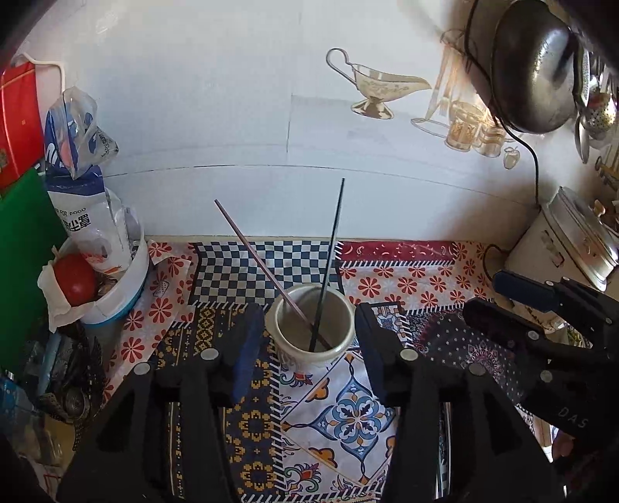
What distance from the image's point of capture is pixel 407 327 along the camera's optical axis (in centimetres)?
34.0

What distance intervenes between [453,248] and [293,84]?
416mm

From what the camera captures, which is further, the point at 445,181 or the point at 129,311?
the point at 445,181

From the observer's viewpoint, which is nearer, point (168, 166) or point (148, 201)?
point (168, 166)

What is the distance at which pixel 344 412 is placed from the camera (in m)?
0.248

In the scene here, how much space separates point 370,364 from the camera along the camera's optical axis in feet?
0.262

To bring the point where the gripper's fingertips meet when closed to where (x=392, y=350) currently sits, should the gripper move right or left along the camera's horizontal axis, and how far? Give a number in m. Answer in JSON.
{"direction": "right", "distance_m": 0.030}

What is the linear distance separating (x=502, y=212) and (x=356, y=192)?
0.343 meters

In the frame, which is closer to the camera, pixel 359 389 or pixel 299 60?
pixel 299 60

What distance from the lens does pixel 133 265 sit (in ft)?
0.805

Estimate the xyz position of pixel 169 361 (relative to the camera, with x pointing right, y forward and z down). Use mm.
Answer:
(-194, 259, 155)

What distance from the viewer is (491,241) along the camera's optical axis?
1.443ft

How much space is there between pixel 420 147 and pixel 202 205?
0.325m

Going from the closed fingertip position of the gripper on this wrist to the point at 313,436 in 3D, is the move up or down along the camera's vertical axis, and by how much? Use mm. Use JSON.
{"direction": "down", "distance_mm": 191}

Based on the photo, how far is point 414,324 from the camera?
13.52 inches

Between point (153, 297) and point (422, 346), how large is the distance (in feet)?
1.369

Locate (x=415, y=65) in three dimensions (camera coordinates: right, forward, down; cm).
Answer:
(12.4, 19.7, -21.5)

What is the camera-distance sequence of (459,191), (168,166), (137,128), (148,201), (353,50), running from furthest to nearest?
1. (459,191)
2. (148,201)
3. (168,166)
4. (137,128)
5. (353,50)

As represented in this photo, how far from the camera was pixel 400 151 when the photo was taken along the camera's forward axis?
286mm

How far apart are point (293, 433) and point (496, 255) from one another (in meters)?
0.547

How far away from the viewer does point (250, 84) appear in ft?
0.693

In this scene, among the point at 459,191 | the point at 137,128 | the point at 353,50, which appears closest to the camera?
the point at 353,50

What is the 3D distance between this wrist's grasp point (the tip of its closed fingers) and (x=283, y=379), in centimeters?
19.6

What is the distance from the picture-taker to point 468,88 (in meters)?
0.208

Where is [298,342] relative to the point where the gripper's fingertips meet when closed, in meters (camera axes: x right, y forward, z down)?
(-0.013, 0.137, 0.076)

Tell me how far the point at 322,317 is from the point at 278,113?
0.797 ft

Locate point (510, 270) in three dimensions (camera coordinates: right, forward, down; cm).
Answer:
(46.4, 40.3, 4.9)
